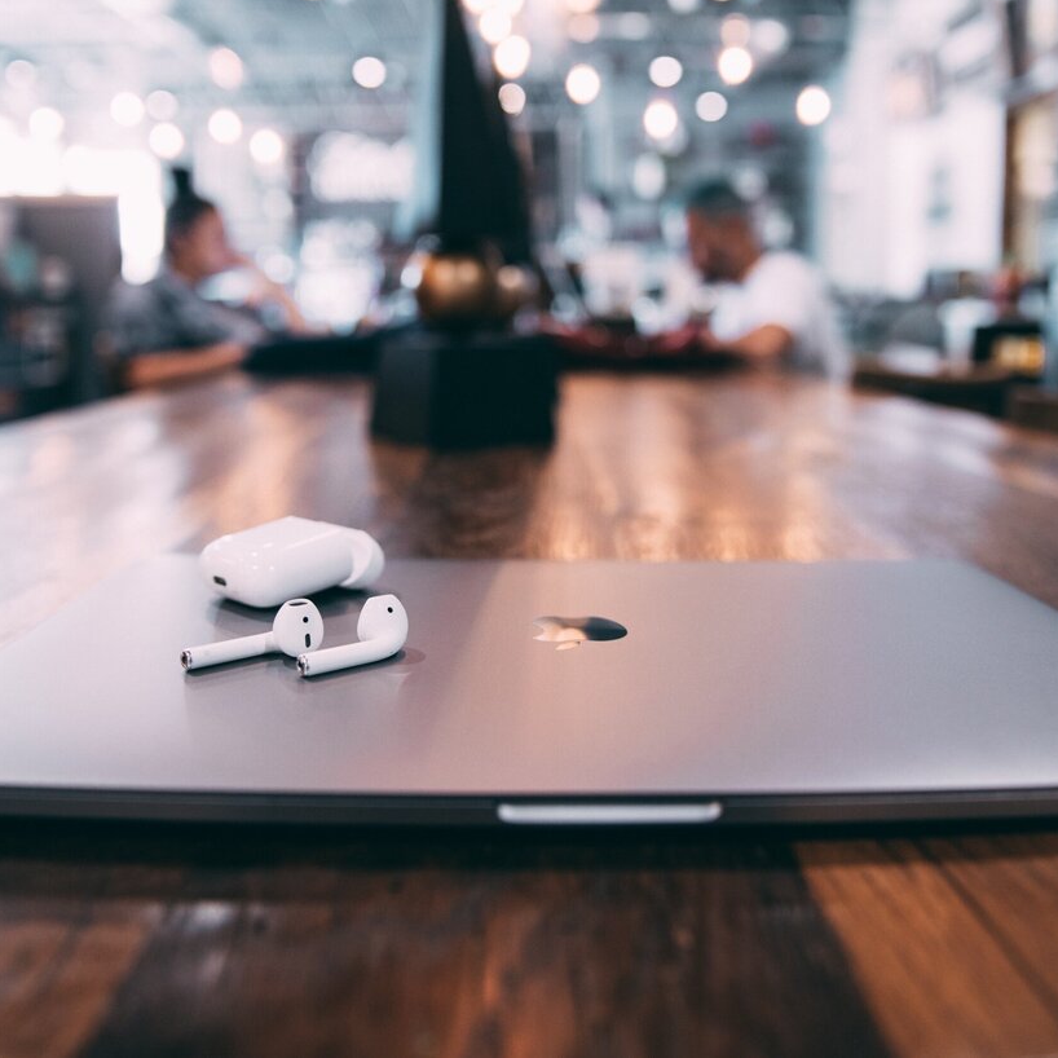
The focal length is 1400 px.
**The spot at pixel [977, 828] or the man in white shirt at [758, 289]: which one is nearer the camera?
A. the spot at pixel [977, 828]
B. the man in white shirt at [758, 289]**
A

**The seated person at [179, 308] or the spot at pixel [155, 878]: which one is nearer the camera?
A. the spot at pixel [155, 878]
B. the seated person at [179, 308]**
A

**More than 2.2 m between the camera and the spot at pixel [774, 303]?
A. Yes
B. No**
A

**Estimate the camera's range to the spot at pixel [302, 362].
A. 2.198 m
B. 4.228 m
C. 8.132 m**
A

